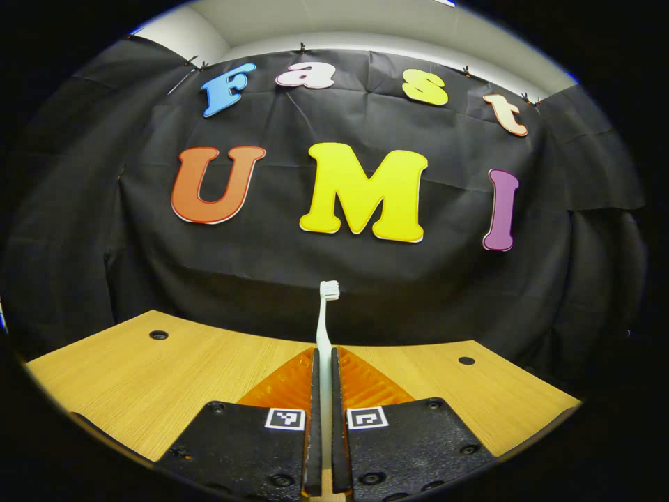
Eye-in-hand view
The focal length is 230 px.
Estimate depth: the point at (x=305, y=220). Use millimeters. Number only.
570
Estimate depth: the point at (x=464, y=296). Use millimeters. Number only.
589
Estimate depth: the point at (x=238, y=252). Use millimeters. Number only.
550
